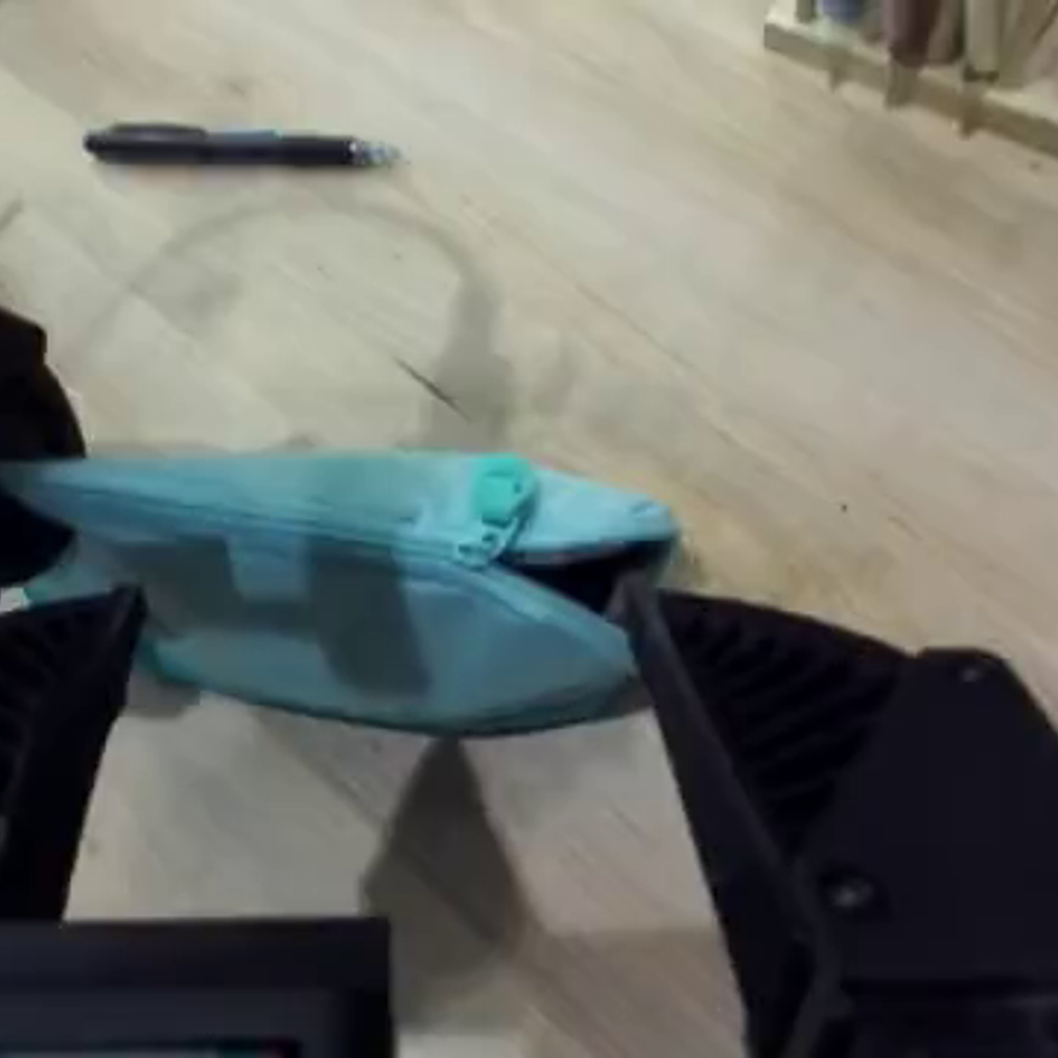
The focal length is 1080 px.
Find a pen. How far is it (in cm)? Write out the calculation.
Pixel: (139, 145)
Edge pixels: (86, 142), (392, 148)
Apparent size = sqrt((392 - 86)**2 + (148 - 142)**2) = 306 px
Physical size ~ 13.9 cm
Depth = focal length * physical size / apparent size = 1080 * 13.9 / 306 = 49.1 cm
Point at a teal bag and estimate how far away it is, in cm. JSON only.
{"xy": [380, 586], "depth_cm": 29.4}
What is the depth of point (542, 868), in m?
0.351
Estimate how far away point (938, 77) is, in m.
0.384
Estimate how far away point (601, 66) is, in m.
0.437
